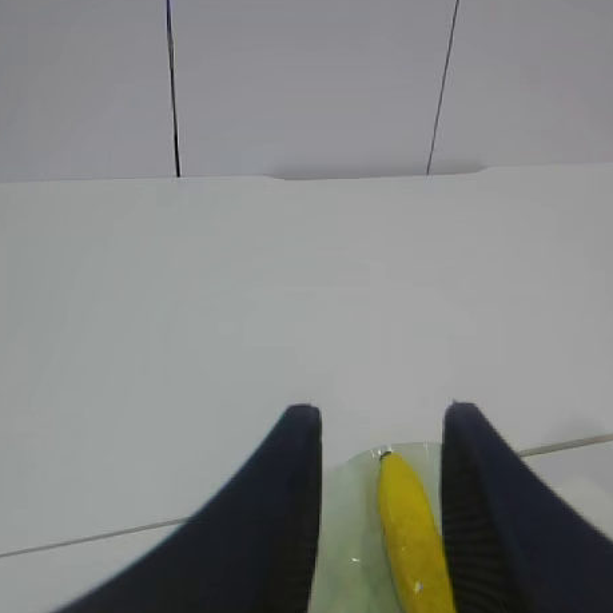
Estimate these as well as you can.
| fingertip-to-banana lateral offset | Right 24 millimeters |
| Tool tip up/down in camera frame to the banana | Down |
